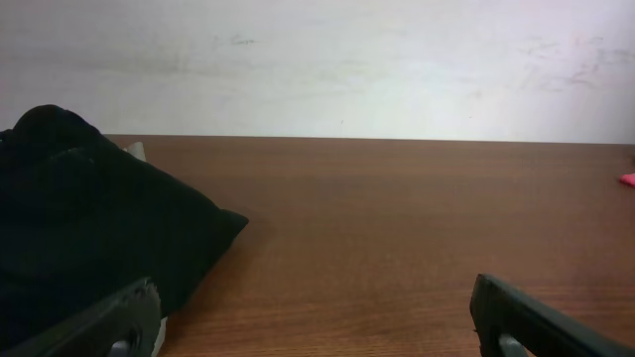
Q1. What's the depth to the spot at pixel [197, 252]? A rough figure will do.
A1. 28 centimetres

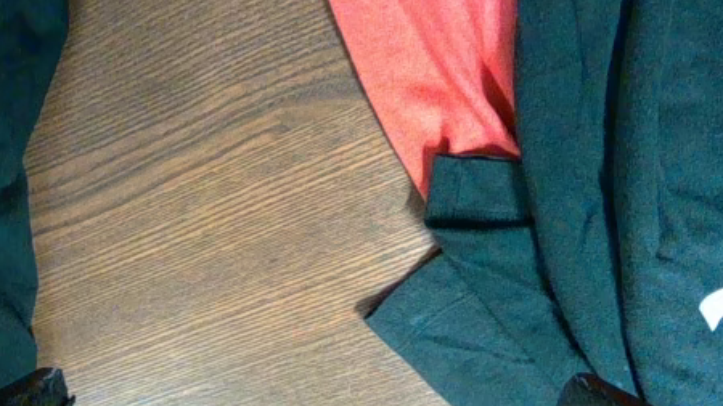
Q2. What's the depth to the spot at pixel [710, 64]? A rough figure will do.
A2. 23 centimetres

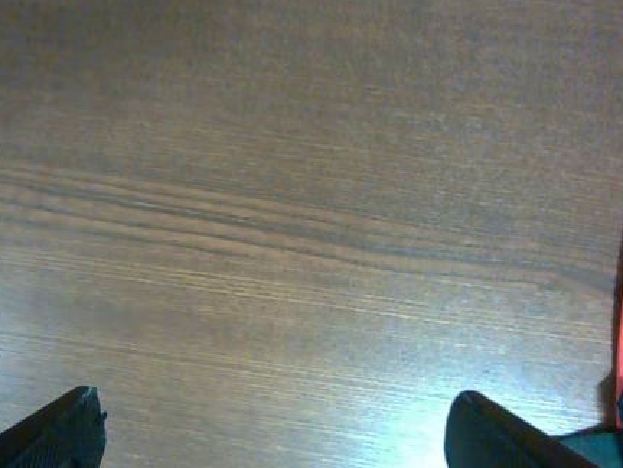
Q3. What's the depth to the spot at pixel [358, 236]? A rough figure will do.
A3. 29 centimetres

